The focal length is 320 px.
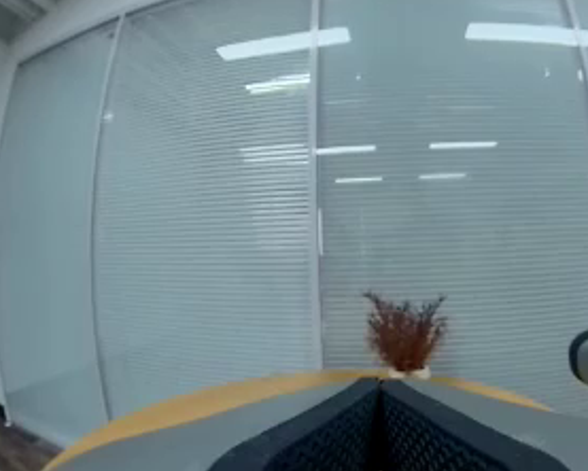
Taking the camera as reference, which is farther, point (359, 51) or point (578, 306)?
point (359, 51)

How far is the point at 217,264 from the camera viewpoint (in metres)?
1.200

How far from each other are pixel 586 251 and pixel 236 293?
1259 mm

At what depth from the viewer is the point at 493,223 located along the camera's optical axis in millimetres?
911

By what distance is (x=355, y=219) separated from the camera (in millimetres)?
1054

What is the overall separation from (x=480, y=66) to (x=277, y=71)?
0.771m

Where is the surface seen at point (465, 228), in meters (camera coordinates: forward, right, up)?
(0.940, 0.557, 0.021)

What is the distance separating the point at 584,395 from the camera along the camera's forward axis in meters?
0.778

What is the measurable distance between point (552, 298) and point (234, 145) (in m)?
1.272

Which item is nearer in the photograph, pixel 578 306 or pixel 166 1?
pixel 578 306

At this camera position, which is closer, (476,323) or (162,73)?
(476,323)

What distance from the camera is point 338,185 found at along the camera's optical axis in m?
1.075

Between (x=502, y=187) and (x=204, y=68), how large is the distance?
1.254 meters

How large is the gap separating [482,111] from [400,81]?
316mm

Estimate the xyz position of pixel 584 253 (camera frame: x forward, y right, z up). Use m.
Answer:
(0.806, 0.976, -0.075)

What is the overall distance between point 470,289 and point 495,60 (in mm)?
847

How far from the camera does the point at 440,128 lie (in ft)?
3.194

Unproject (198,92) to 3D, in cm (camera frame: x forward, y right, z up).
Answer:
(126.3, -41.0, 58.0)

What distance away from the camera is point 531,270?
2.840ft

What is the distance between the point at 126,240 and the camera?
1.335 metres

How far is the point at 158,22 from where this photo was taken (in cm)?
136.9
